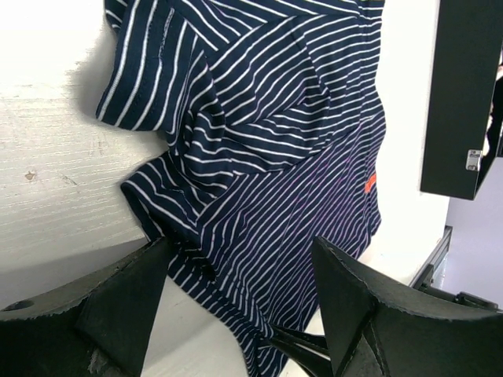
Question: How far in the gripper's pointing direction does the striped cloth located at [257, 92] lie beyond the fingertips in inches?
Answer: 2.8 in.

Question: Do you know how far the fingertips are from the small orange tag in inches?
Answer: 8.6 in.

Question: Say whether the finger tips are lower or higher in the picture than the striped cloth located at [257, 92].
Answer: Lower.

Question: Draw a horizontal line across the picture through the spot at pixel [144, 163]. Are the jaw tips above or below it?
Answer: Below.

